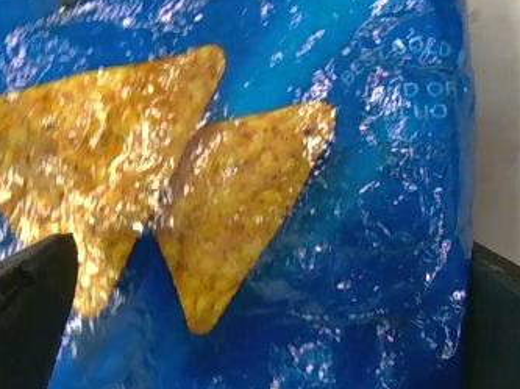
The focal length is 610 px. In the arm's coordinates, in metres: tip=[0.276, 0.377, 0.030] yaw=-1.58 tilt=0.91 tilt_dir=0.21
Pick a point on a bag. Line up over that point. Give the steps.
Bag: pixel (146, 25)
Spot straight below the gripper: (258, 255)
Offset right in the picture ≈ -0.027 m
Offset up in the picture ≈ 0.055 m
Picture right, in the arm's axes = (cos(yaw), sin(yaw)) = (cos(-1.58), sin(-1.58)) = (-0.009, -1.000)
Picture up, in the arm's axes = (-sin(yaw), cos(yaw)) = (1.000, -0.009)
Move = offset right · picture right + offset up · picture up = -0.027 · (-0.009, -1.000) + 0.055 · (1.000, -0.009) = (0.055, 0.027) m
Goal = tip + move = (0.276, 0.377) + (0.055, 0.027) = (0.331, 0.404) m
Length of the move = √(0.055² + 0.027²) = 0.061 m
Already lined up (within 0.02 m)? 0.061 ≥ 0.02, so no
